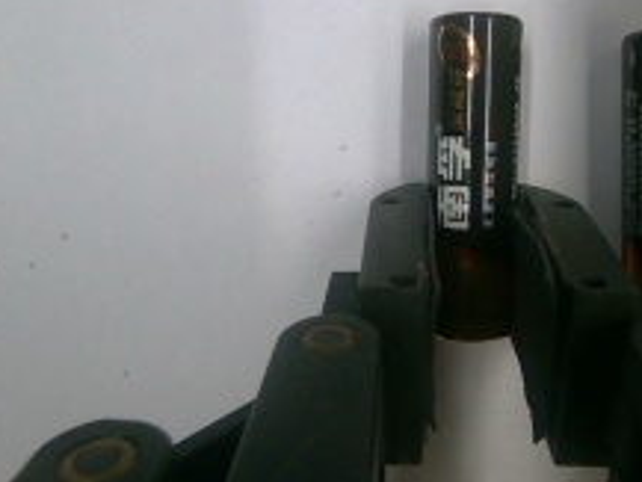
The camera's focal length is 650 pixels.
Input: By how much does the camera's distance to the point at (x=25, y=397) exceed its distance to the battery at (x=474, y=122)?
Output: 1.6 inches.
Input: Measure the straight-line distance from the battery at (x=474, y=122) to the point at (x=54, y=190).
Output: 2.9 inches.
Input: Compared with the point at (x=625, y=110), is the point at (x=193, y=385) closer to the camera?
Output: No.
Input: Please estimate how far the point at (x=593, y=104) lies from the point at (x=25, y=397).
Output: 4.3 inches.
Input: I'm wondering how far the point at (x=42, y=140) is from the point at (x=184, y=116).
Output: 0.9 inches.
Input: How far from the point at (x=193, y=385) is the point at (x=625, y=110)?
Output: 3.4 inches.
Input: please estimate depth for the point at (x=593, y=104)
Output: 4.0 inches.
